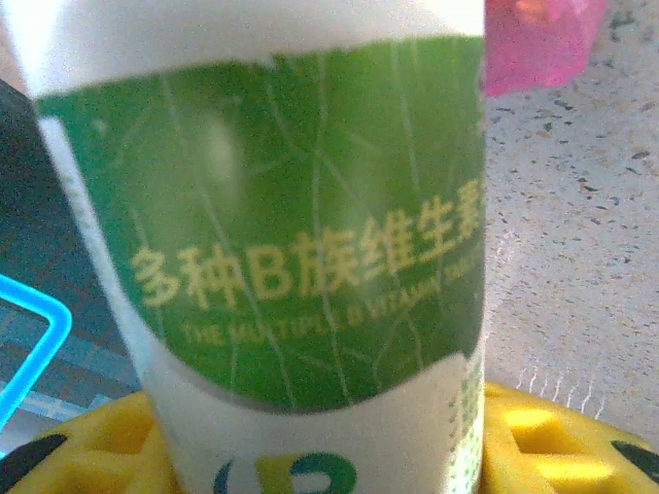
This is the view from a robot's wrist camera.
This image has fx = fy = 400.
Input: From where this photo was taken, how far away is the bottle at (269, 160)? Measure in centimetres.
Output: 3.7 cm
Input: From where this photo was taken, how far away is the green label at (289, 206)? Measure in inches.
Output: 1.5 in
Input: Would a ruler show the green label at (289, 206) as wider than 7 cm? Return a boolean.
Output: false
